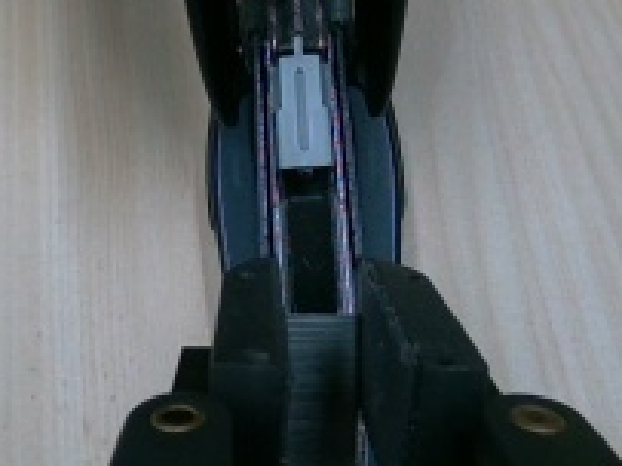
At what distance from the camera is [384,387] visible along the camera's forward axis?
0.09 metres

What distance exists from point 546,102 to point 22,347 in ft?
0.55

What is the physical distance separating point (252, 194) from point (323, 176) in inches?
0.83

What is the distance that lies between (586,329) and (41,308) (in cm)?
14.8

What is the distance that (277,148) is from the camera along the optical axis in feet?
0.50

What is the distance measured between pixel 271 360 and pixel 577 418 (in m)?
0.03

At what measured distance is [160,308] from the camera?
0.596 feet

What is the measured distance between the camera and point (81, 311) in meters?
0.18

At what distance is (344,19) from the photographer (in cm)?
16.1

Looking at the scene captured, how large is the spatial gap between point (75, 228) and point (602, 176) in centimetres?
15.1

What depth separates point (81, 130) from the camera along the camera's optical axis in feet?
0.66

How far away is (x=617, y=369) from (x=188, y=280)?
116 millimetres

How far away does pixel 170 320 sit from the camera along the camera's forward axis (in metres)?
0.18

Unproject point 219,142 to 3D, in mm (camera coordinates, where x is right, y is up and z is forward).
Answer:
(-24, 24, 175)

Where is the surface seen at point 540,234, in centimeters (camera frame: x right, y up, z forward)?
(6.3, -0.1, 18.9)

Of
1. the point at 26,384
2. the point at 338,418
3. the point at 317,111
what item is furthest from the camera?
the point at 26,384

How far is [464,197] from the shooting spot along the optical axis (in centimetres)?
19.3

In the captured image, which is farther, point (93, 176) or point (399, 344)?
point (93, 176)

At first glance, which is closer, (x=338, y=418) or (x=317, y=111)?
(x=338, y=418)

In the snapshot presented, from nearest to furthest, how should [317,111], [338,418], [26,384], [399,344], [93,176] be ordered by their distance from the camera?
[399,344], [338,418], [317,111], [26,384], [93,176]

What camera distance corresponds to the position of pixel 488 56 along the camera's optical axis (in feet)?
0.69

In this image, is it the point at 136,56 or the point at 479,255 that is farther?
the point at 136,56

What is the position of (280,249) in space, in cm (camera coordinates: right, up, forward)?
(-0.7, -0.4, 14.9)
